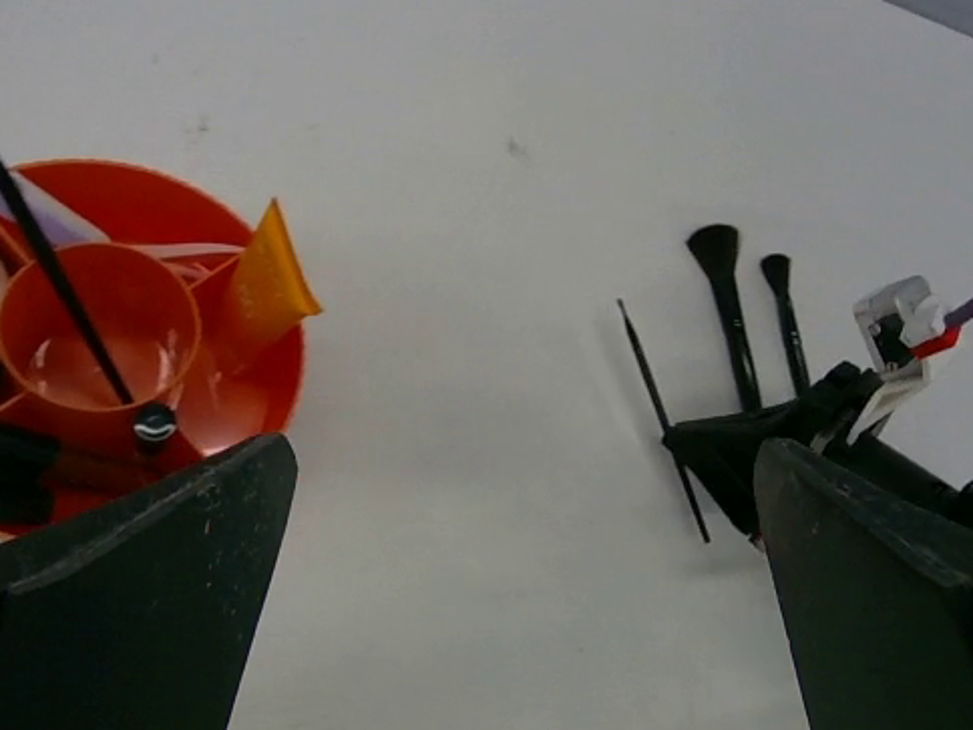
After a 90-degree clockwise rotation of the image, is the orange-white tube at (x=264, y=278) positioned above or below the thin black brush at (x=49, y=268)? below
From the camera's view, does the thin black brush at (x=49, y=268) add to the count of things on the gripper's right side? no
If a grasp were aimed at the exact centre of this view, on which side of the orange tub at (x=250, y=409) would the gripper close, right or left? right
